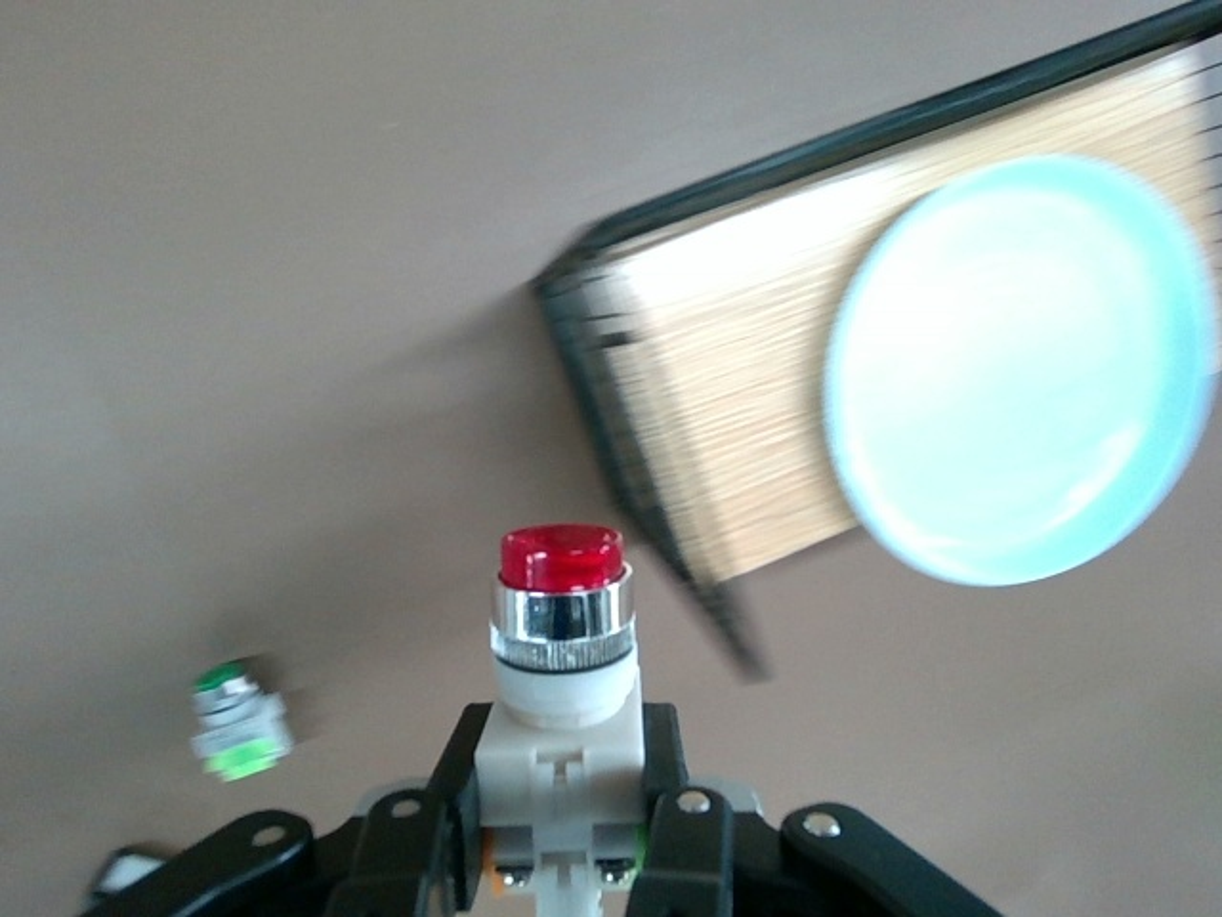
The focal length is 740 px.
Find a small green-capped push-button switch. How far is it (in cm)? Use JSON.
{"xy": [237, 719], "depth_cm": 44.3}
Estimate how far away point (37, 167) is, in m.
0.393
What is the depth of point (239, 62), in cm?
40.1
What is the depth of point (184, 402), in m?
0.428
